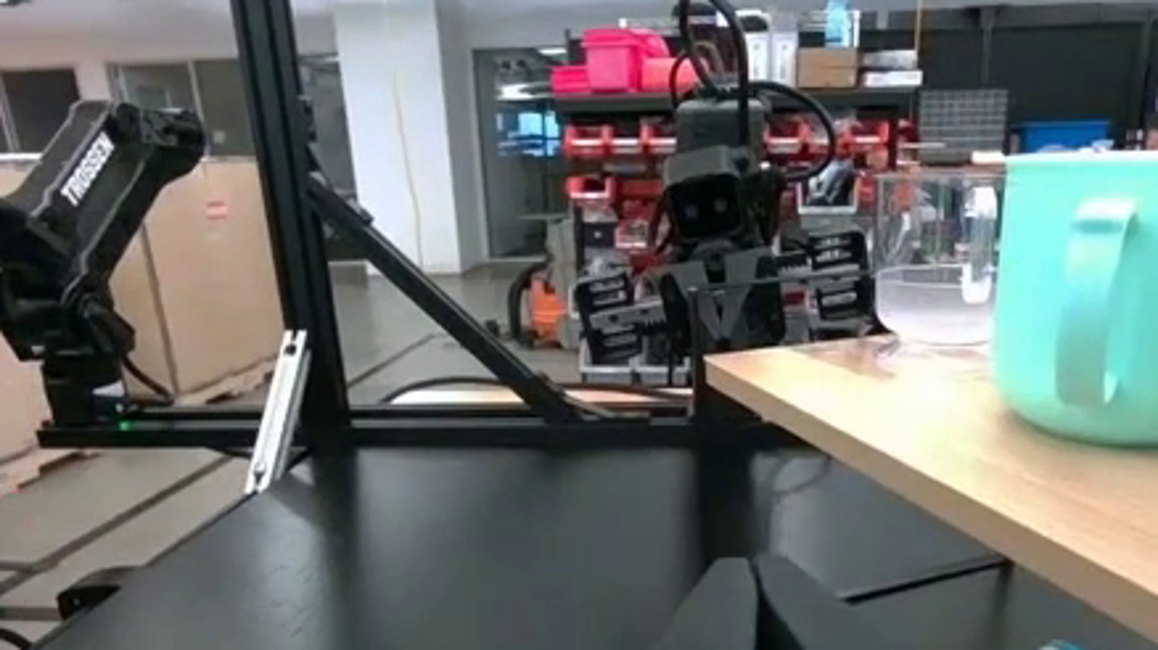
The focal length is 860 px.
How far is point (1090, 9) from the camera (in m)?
3.61
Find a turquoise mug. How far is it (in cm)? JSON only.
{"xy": [1146, 231], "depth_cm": 24.2}
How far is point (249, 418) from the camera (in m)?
0.81
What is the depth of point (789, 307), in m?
0.54
